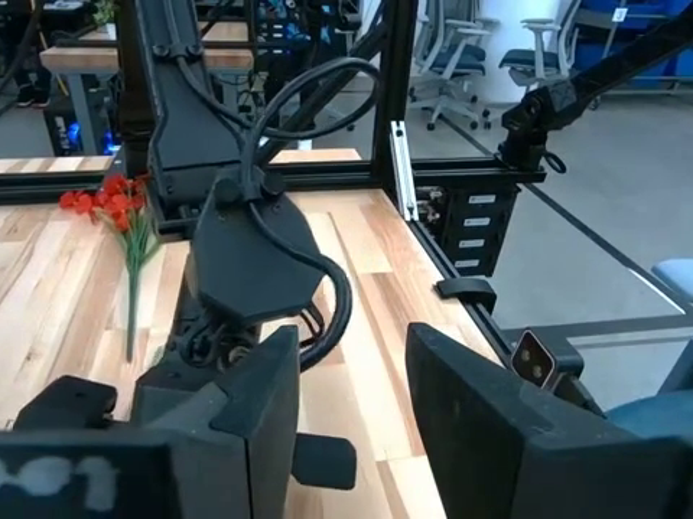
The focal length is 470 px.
> is pixel 589,433 closer than 40 mm to the camera
no
> distance from camera to pixel 527,392, in mm?
72 mm
> what is distance of pixel 117,263 to the camera
I need it in mm.
527 mm
> Depth estimate for pixel 428,87, please. I need it in mm.
3878 mm
> How distant is pixel 266,56 from pixel 605,325, in mm?
1816 mm
> Depth of pixel 605,325 from the viewer, in mm?
1912 mm
> What's the depth to pixel 266,56, in mm?
2069 mm
> What distance separates pixel 282,443 from the camera, in mm?
77 mm
